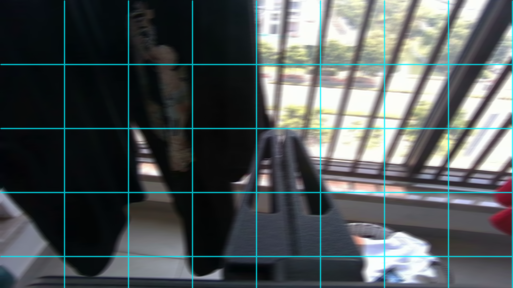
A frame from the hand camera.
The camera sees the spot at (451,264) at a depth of 1.24 m.
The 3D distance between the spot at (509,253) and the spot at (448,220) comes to 0.34 m.
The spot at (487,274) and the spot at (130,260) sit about 1.71 m from each other.
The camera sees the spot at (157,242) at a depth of 1.34 m.
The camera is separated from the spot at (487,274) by 1.21 m.
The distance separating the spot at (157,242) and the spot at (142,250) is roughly 0.08 m.
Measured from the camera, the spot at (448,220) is 1.30 m away.
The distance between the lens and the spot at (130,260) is 1.27 m.
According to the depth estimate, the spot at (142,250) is 1.31 m from the camera.
